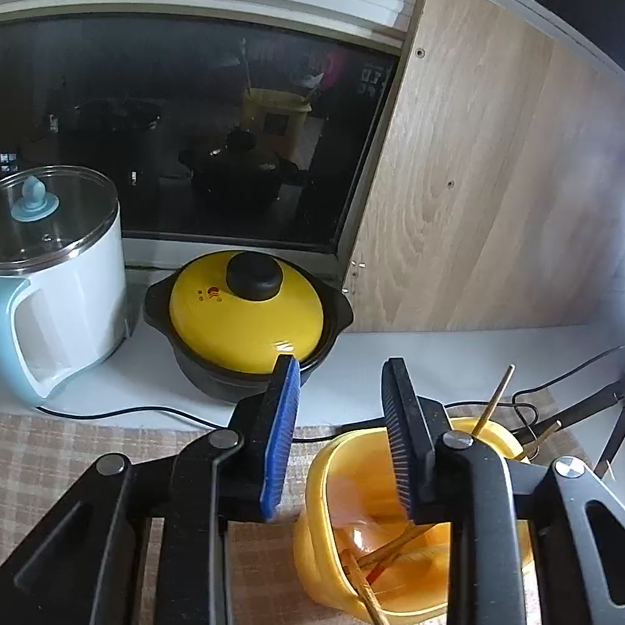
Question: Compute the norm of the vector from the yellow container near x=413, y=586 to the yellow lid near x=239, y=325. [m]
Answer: 0.257m

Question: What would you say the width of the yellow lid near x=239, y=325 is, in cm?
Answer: 13.8cm

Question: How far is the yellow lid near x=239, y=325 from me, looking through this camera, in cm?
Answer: 29.4cm

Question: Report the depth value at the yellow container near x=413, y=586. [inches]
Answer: 8.4in

